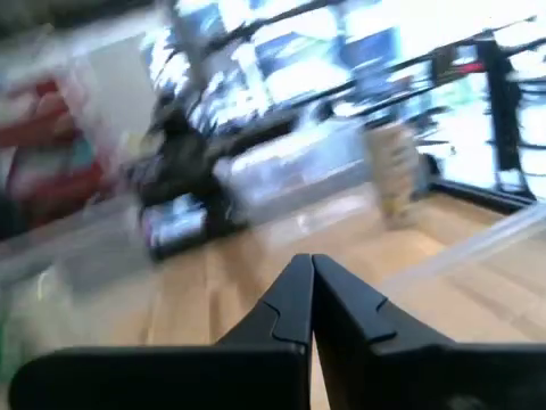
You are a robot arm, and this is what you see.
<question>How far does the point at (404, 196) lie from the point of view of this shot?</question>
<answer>approximately 20.4 inches</answer>
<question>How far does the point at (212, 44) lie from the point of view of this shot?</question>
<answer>approximately 54.6 inches</answer>
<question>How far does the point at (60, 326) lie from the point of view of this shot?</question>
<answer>approximately 14.6 inches</answer>
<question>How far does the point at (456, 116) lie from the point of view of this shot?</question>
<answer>approximately 136.1 inches</answer>
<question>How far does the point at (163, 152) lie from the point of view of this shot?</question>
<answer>approximately 23.1 inches</answer>
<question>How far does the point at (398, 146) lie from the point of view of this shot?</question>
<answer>approximately 19.8 inches</answer>
